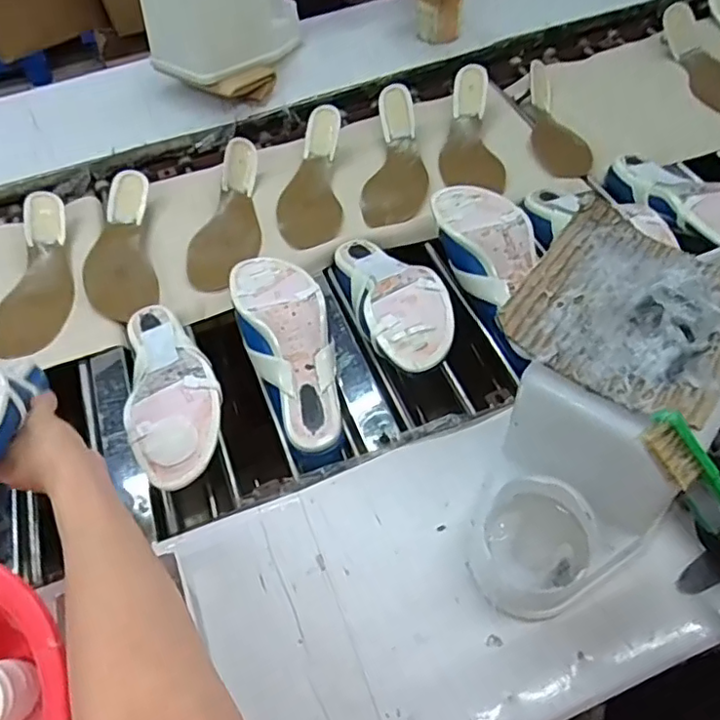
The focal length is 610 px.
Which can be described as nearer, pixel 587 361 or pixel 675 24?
pixel 587 361

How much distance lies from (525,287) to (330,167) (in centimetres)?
53.3

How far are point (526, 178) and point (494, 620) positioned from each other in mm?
624

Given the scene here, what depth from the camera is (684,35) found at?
1.081 m

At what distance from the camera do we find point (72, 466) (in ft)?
1.501

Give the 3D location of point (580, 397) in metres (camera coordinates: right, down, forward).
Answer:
(0.157, 0.027, 0.431)

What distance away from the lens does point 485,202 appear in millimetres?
755

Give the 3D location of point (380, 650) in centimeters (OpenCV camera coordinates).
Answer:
(1.6, 23.2, 48.7)

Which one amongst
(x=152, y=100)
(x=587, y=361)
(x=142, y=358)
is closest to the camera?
(x=587, y=361)

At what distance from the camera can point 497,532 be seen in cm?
50.1

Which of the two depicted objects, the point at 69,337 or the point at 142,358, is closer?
the point at 142,358

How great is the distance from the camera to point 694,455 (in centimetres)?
28.5

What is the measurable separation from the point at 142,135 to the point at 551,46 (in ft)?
2.435

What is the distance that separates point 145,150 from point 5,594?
723mm

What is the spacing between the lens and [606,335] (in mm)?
452

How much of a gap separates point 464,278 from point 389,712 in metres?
0.470

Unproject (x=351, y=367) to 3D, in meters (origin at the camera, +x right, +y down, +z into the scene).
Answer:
(-0.010, 0.009, 0.711)

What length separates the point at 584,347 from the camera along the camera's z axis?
44.6 centimetres

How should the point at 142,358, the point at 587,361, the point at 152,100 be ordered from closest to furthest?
the point at 587,361, the point at 142,358, the point at 152,100

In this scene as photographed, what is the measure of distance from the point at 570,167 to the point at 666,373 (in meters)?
0.602

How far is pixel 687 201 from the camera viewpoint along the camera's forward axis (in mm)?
724

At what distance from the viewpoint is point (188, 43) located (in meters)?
0.902

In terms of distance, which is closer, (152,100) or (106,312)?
(106,312)
